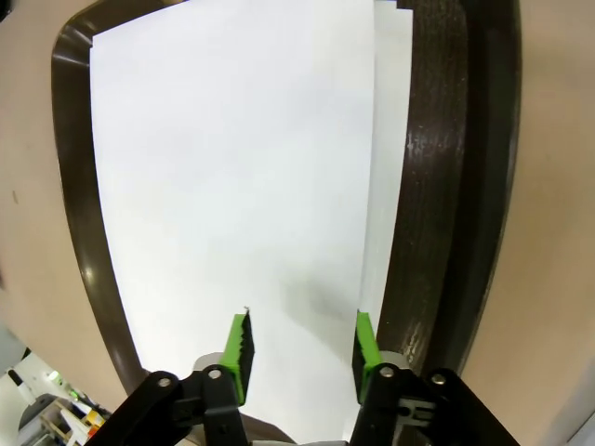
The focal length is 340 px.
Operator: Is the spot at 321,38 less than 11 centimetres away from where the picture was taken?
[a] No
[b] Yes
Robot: [a] No
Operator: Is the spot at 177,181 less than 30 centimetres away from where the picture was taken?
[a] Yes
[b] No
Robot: [a] Yes
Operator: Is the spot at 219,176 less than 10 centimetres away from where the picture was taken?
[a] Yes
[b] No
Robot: [b] No
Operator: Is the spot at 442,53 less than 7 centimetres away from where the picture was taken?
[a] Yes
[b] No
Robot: [b] No
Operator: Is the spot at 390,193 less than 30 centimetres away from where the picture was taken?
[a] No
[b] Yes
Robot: [b] Yes
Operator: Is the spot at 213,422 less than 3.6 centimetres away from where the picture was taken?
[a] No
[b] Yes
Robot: [a] No
